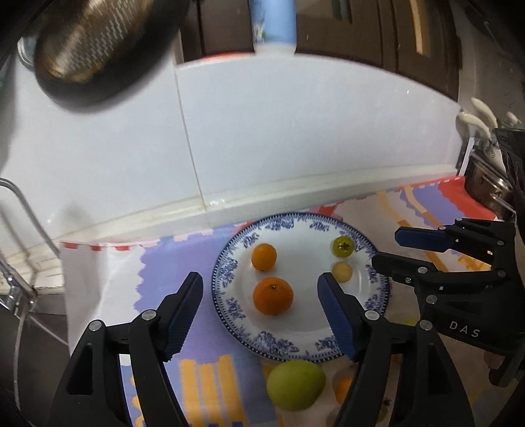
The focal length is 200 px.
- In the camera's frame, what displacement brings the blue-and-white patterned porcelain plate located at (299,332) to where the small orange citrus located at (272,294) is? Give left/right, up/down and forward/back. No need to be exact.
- 29 millimeters left, 43 millimeters up, 7 millimeters forward
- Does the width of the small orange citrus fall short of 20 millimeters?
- no
